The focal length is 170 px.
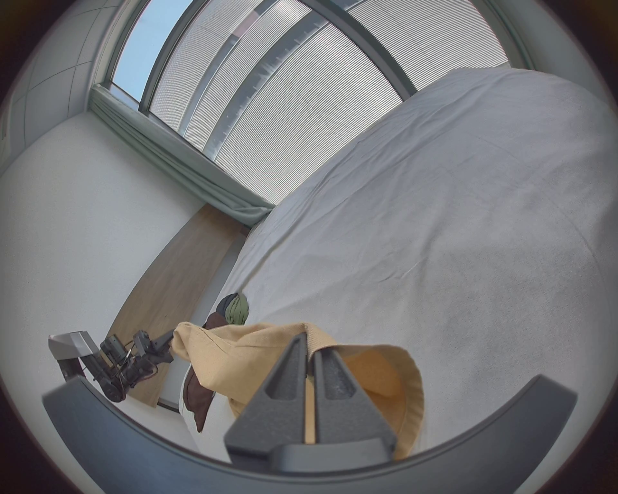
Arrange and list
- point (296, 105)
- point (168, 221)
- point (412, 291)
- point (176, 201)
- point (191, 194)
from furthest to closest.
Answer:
point (191, 194) > point (176, 201) > point (168, 221) > point (296, 105) > point (412, 291)

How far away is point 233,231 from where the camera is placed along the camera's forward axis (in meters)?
1.372

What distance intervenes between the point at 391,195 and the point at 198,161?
1.366 m

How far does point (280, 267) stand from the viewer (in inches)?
21.06

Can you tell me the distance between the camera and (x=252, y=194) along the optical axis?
1.262 m

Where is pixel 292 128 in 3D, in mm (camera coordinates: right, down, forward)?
(-111, -815, 992)

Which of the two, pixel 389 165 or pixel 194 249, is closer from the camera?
pixel 389 165

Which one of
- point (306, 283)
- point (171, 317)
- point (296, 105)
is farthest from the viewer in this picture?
point (296, 105)

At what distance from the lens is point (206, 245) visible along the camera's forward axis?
1143 millimetres

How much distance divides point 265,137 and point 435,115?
104.9 cm

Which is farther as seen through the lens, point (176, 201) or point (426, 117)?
point (176, 201)

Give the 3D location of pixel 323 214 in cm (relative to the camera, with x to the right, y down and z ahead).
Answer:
(4.8, -10.4, 52.8)

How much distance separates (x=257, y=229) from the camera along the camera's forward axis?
4.181 ft

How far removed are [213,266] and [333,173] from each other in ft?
3.336

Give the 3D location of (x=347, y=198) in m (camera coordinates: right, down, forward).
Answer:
(0.113, -0.142, 0.470)

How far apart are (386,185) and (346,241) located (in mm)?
171

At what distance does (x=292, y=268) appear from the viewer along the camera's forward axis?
468mm

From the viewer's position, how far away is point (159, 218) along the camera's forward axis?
99.2 centimetres

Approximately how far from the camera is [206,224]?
3.985ft

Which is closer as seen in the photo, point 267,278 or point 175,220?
point 267,278

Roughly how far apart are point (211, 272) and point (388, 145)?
125.4 centimetres

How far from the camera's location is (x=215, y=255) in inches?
45.89

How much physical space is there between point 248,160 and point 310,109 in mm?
586
